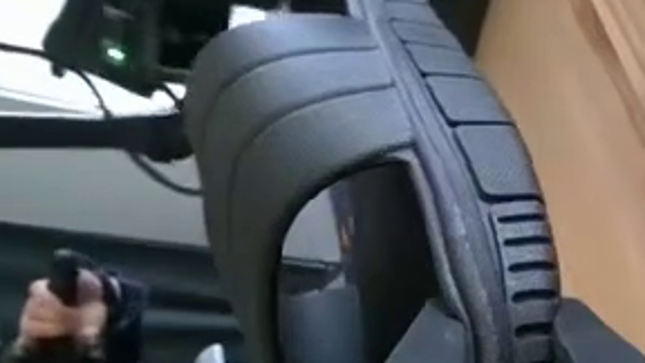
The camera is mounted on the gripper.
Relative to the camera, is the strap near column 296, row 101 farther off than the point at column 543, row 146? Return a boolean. false
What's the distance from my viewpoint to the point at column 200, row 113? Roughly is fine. roughly 140 mm
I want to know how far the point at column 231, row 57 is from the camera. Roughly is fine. roughly 136 mm
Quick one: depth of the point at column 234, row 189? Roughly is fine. roughly 128 mm
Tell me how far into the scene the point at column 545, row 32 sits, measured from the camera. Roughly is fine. roughly 481 mm
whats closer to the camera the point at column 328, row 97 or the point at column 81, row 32 the point at column 328, row 97
